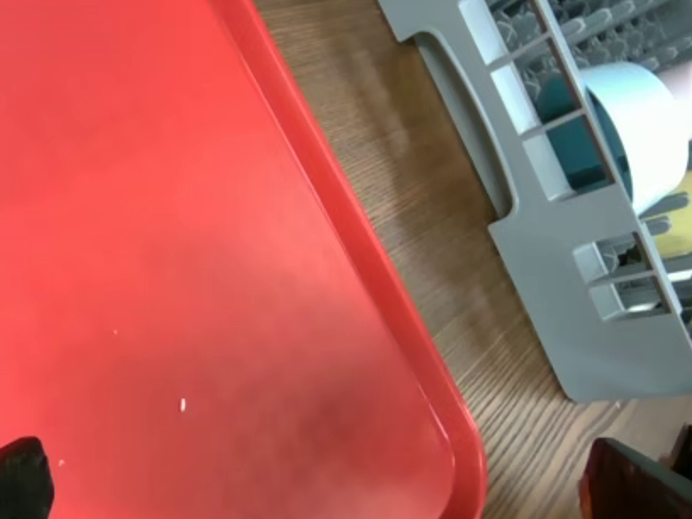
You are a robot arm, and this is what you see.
Input: Check: the spot at [329, 314] nearer than 20 cm to camera? Write 1 for yes and 0 for no.
Output: 0
Input: Camera-to-spot at [396, 217] range?
Output: 37.1 cm
Input: camera to the spot at [691, 428] longer than camera to the spot at [524, 134]? Write 1 for yes and 0 for no.
Output: 1
Input: Check: the spot at [625, 416] nearer than 33 cm to camera? Write 1 for yes and 0 for no.
Output: 0
